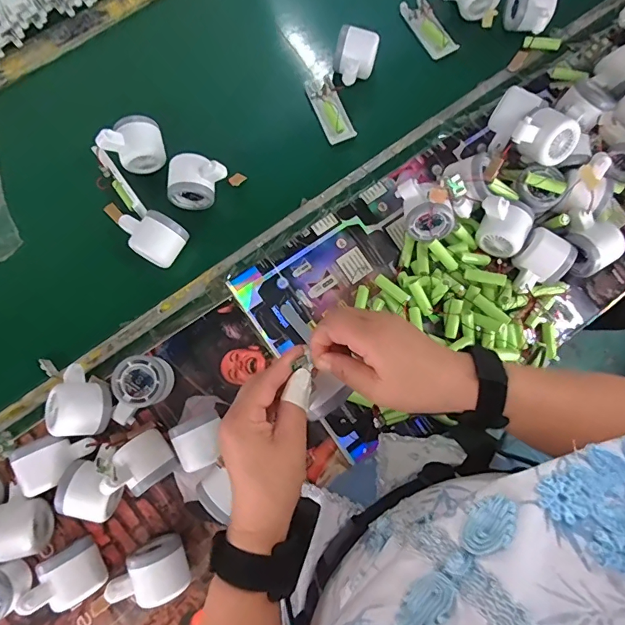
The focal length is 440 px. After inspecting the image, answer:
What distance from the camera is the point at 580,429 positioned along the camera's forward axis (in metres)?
0.327

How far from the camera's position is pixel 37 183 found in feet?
1.812

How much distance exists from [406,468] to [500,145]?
437 millimetres

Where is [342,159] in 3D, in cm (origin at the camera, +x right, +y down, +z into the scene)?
(4.2, -21.4, 62.2)

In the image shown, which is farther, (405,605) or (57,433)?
(57,433)

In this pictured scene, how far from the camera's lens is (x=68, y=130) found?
2.154 feet

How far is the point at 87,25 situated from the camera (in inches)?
25.61

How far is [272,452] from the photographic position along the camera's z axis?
0.307 metres

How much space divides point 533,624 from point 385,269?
446 mm

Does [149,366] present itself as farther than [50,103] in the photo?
No

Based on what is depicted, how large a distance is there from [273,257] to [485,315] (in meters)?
0.275

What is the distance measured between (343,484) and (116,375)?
0.917 ft

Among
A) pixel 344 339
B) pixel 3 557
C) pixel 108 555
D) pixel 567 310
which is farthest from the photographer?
pixel 567 310

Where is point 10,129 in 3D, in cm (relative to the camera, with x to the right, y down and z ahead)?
(-36.7, -22.2, 53.9)

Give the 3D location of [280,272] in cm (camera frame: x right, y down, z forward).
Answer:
(-4.1, -5.2, 57.6)

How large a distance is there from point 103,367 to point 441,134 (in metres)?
0.545

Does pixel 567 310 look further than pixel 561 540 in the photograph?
Yes

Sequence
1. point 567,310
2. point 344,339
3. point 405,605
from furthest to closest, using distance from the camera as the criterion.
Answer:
point 567,310 → point 344,339 → point 405,605

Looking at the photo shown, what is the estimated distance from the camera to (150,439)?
1.671 ft

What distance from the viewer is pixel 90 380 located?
534mm

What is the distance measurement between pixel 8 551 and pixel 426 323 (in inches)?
21.02

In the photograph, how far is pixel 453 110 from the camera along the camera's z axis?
0.631m

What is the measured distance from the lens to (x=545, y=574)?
19.1cm
